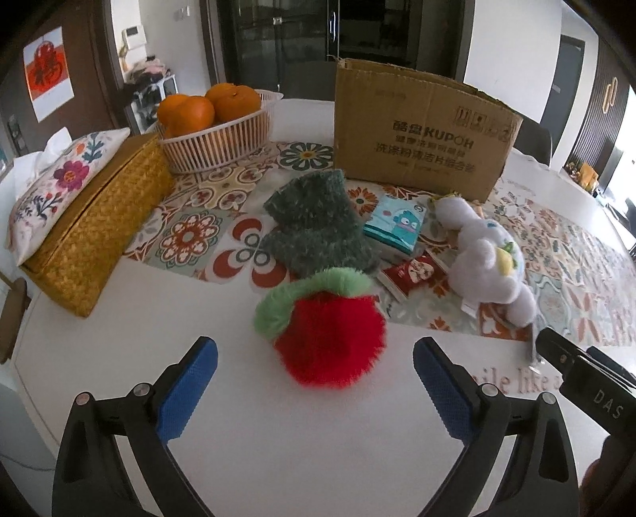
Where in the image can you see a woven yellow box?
(99, 223)

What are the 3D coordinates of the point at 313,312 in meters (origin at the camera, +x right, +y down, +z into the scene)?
(-0.001, 0.024, 0.138)

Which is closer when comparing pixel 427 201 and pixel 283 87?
pixel 427 201

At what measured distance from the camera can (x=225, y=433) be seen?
144 millimetres

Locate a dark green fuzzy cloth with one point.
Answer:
(314,227)

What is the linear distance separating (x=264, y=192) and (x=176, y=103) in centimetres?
28.9

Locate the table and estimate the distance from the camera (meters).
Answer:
(318, 457), 0.136 meters

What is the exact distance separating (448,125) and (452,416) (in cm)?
28.0

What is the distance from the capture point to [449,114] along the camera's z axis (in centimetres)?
20.0

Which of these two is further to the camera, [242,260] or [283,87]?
[283,87]

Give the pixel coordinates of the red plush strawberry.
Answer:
(330, 338)

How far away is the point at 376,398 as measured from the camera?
0.161 meters

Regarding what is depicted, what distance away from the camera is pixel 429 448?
0.133m

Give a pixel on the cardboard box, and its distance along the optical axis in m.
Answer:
(421, 127), 0.224 m

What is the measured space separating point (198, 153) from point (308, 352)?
32.5 cm

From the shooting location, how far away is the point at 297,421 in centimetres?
15.2

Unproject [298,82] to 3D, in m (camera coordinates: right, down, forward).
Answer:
(-0.047, -0.523, 0.534)

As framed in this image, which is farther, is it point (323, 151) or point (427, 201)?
point (323, 151)

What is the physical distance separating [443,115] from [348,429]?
31.4 centimetres

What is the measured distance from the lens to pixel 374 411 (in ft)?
0.509

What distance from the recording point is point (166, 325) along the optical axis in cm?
19.4

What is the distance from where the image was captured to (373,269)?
0.674ft
